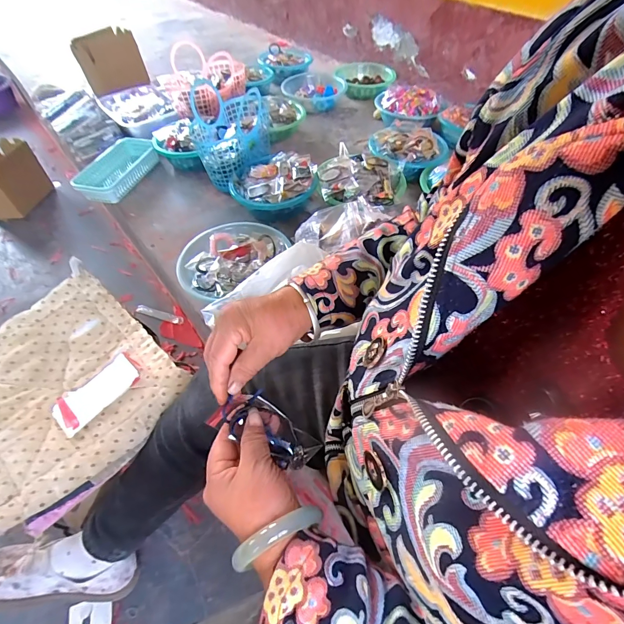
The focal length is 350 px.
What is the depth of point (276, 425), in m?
0.333
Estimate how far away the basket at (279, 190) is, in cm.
93.0
